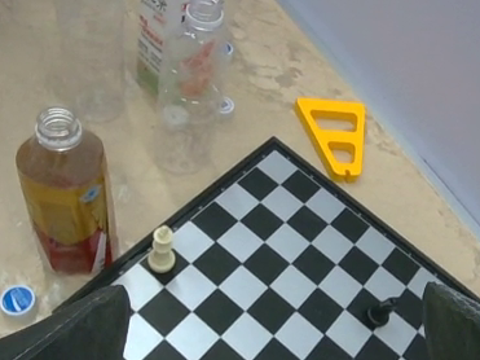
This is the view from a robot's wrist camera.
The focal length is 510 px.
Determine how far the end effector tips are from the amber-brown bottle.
273 millimeters.
